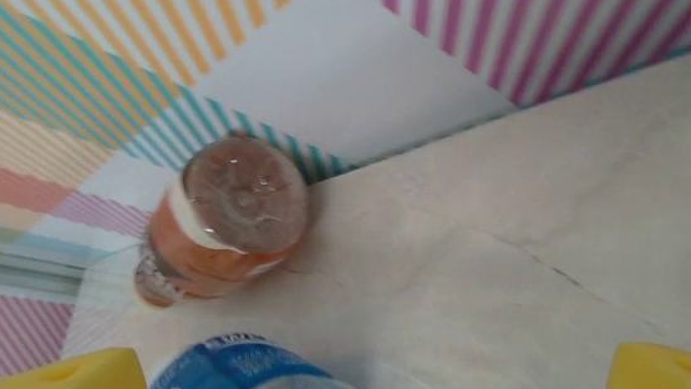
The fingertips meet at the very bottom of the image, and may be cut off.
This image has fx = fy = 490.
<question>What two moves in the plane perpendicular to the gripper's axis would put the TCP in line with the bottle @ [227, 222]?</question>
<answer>left by 5.7 centimeters, down by 2.6 centimeters</answer>
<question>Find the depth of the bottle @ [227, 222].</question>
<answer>19.4 centimeters</answer>
